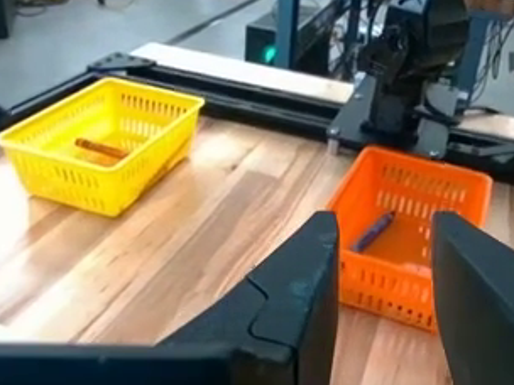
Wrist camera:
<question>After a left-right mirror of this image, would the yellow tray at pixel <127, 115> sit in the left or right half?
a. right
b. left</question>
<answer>a</answer>
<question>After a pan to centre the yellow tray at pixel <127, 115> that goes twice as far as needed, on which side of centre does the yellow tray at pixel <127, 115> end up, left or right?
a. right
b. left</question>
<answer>a</answer>
